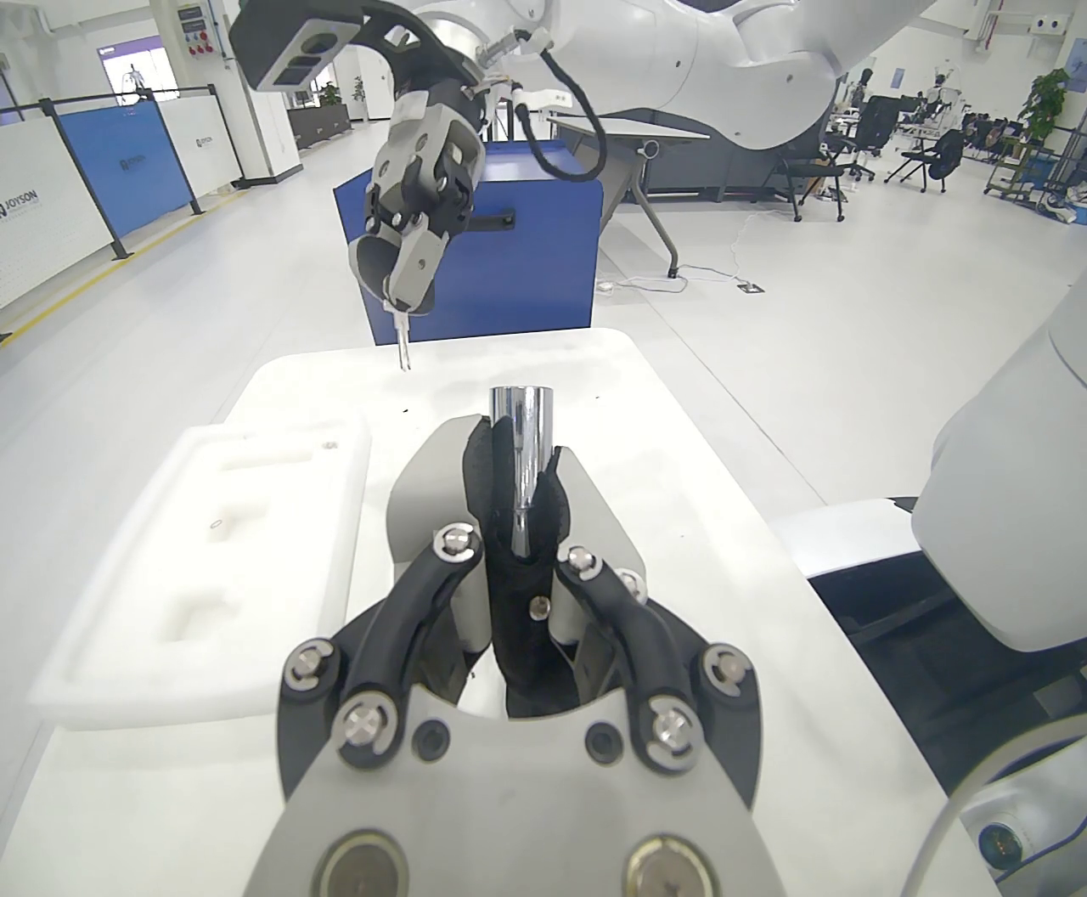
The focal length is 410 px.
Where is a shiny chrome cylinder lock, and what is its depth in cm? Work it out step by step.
Pixel: (520, 412)
Endpoints: (520, 386), (520, 557)
Size in the image = 557 − 386 = 171 px
True size ≈ 4.9 cm
Distance from the camera = focal length × true size ÷ size in the image = 410 × 4.9 ÷ 171 = 11.7 cm
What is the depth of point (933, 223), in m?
3.380
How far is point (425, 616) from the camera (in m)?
0.075
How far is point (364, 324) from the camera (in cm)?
209.8
